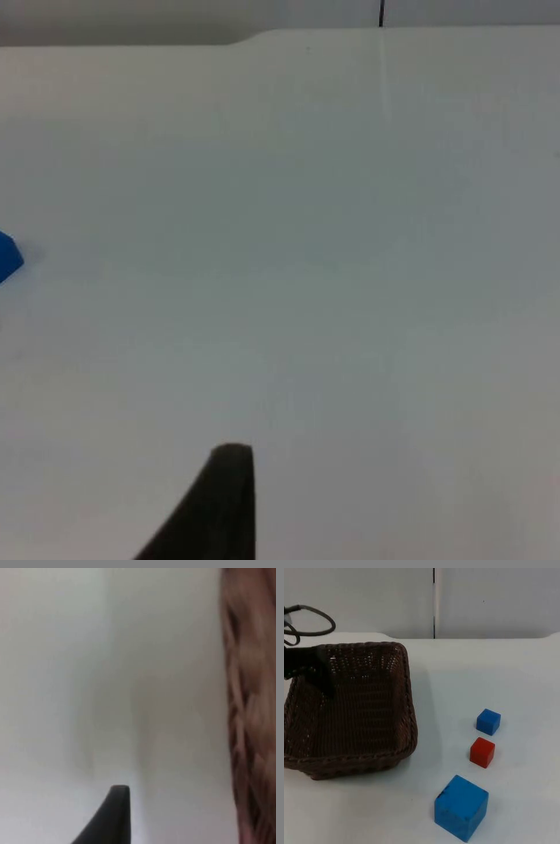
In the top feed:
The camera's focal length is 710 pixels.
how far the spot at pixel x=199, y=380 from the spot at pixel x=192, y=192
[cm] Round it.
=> I get 18 cm.
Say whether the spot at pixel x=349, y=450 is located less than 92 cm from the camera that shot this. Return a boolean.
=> True
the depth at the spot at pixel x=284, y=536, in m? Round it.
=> Close to 0.39 m.
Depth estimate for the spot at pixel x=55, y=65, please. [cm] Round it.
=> Estimated at 70 cm.
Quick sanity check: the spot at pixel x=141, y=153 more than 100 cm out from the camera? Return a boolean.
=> False
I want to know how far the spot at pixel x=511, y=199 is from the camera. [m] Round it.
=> Its depth is about 0.56 m.
